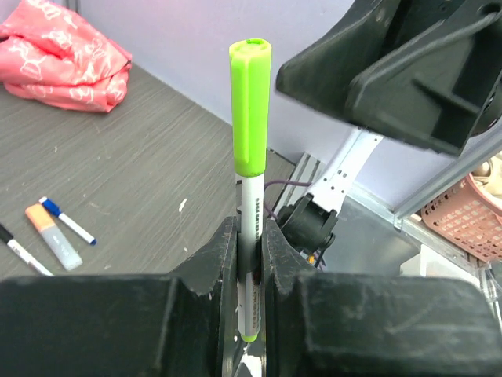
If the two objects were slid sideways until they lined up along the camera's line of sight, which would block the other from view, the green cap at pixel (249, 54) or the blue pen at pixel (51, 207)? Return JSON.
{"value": "the green cap"}
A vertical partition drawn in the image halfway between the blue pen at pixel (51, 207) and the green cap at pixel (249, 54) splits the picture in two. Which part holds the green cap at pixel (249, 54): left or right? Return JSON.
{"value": "right"}
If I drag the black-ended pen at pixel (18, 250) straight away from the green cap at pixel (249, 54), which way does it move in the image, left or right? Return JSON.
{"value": "left"}
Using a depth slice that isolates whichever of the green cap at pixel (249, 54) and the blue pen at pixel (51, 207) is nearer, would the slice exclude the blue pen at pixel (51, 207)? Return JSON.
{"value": "yes"}
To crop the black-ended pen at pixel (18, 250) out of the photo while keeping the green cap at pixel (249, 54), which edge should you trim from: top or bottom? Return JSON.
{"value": "bottom"}
